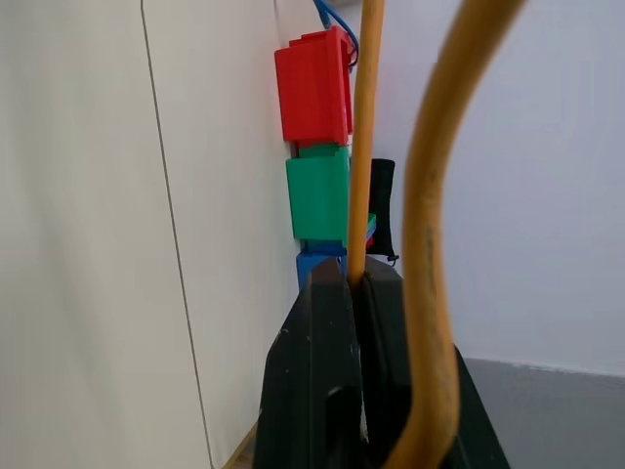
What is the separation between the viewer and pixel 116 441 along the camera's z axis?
240mm

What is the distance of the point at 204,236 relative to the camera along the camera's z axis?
1.068 feet

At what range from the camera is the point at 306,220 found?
490 millimetres

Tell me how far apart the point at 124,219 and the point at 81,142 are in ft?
0.174

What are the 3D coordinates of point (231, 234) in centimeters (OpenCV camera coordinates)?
(-7.2, 0.0, 36.7)

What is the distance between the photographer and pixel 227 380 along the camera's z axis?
364mm

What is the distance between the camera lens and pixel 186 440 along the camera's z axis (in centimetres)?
30.8

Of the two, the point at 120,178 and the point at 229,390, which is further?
the point at 229,390

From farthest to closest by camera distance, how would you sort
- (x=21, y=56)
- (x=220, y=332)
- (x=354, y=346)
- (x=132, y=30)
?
(x=220, y=332) → (x=132, y=30) → (x=21, y=56) → (x=354, y=346)

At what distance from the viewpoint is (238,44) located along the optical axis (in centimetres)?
36.9

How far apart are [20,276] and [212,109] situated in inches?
7.96

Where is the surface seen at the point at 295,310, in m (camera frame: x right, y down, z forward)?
(-0.002, 0.014, 0.072)

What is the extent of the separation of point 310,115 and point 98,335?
0.320 metres

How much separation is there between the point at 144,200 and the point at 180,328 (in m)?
0.105

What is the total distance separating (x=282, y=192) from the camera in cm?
47.4

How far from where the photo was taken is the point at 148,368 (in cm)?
26.7

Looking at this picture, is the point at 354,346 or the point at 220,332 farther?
the point at 220,332

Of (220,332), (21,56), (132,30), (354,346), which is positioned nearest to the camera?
(354,346)

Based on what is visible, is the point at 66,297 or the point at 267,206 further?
the point at 267,206

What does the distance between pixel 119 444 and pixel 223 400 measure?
12.4 cm

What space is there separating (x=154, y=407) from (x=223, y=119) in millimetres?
243

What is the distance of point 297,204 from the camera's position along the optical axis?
1.602 ft

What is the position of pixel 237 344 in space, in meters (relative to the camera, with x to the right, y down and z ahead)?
(-0.069, 0.110, 0.380)
